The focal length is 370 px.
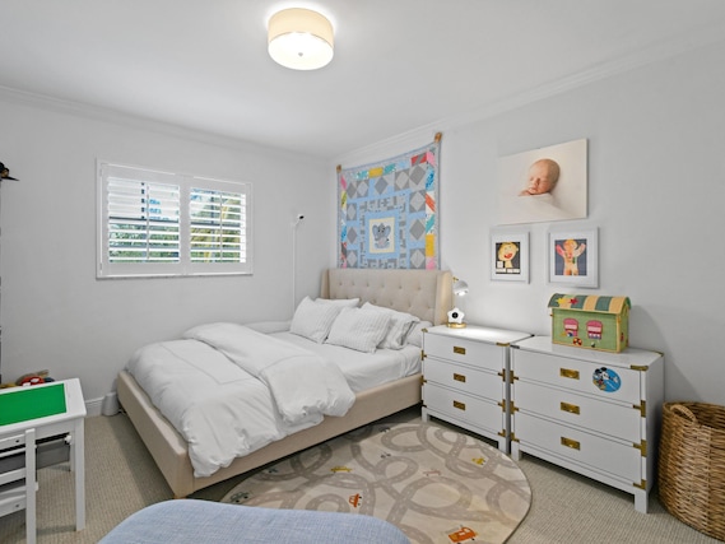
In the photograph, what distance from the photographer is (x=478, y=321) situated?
3.24m

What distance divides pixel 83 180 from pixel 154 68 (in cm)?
125

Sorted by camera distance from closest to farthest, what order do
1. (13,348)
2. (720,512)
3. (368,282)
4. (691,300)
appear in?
1. (720,512)
2. (691,300)
3. (13,348)
4. (368,282)

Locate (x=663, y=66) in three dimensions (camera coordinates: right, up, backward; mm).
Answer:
(1792, 1226, -2320)

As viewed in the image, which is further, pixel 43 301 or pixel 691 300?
pixel 43 301

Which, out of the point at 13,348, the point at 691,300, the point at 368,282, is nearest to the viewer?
the point at 691,300

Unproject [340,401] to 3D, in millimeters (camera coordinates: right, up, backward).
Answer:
(-143, -832, -2390)

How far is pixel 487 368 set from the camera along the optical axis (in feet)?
8.66

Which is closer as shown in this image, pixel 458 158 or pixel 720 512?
pixel 720 512

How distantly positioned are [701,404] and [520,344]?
939 mm

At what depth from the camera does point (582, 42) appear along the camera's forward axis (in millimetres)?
2229

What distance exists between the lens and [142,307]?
10.7 feet

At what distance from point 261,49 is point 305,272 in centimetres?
258

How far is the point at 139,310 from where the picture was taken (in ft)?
10.7

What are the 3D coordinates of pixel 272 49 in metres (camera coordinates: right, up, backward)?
(-0.48, 1.18, -1.96)

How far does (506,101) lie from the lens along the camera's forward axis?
2971 mm

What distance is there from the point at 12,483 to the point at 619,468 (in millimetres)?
2975

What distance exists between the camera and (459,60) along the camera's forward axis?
93.7 inches

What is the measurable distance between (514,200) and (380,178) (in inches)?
58.7

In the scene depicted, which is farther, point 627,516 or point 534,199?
point 534,199

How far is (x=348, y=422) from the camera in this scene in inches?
102

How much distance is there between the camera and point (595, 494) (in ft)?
7.01

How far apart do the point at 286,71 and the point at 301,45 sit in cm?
58
